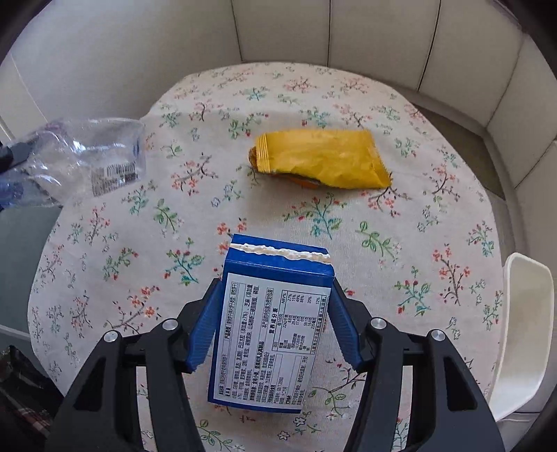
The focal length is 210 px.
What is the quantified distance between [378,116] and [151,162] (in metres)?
0.307

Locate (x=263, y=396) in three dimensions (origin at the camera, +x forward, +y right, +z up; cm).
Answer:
(9.0, -0.6, -9.0)

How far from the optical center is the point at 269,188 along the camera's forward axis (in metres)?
0.202

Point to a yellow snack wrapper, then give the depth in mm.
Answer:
(320, 158), 183 mm

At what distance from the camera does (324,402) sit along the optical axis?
11.7 cm

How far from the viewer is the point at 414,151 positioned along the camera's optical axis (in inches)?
8.14

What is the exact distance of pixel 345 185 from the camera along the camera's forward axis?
0.607 feet

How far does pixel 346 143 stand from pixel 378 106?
143 mm

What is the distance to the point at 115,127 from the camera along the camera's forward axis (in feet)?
0.382

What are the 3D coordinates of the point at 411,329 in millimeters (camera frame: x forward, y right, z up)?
(135, 111, -81)

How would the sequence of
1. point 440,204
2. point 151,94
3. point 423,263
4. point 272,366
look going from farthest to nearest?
point 151,94
point 440,204
point 423,263
point 272,366

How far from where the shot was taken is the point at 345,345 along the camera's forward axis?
0.076m

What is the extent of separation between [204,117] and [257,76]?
0.451ft

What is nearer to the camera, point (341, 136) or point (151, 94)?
point (341, 136)

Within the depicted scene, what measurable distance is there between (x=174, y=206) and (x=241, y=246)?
0.407 ft

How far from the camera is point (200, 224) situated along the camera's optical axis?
0.623 feet

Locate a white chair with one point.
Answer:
(526, 330)

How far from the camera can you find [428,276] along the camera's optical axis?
5.93 inches

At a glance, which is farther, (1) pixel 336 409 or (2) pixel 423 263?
(2) pixel 423 263
